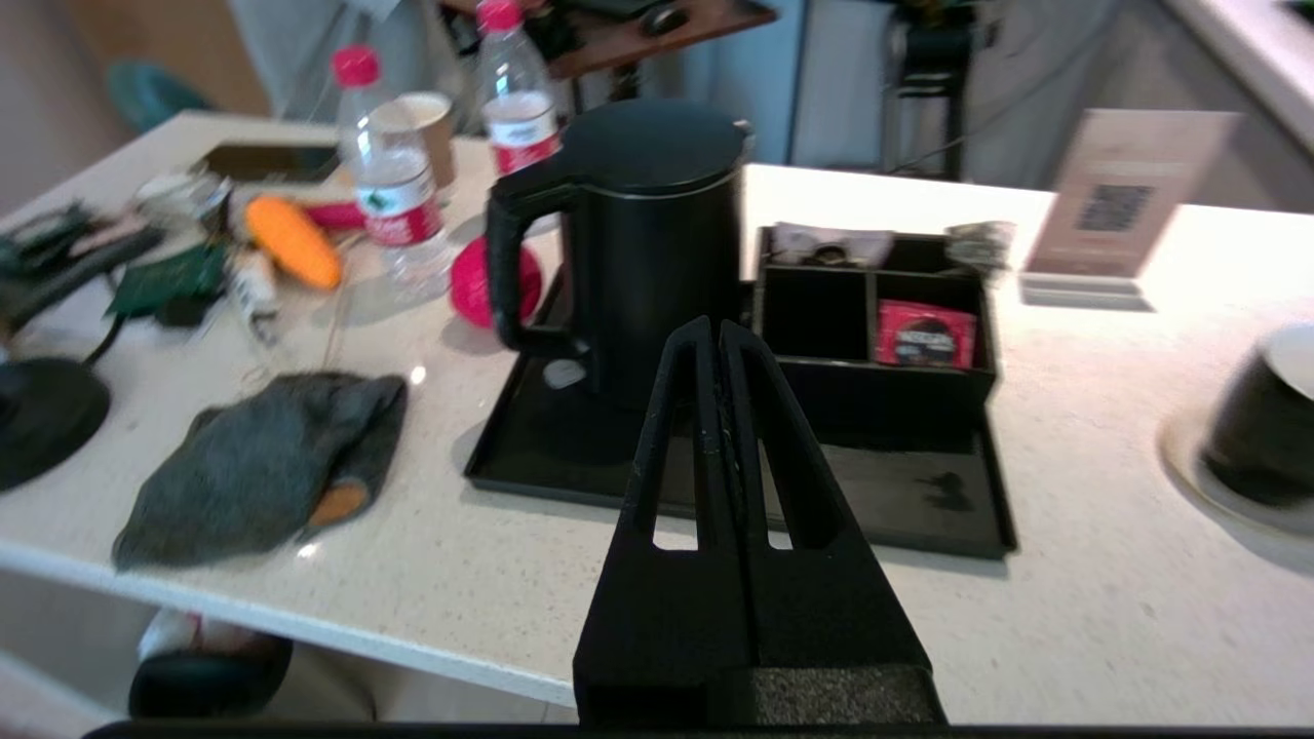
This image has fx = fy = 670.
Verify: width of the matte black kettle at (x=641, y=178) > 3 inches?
Yes

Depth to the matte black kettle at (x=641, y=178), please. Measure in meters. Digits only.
0.380

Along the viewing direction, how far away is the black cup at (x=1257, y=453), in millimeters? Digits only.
413

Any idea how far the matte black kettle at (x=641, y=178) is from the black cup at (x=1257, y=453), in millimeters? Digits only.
417

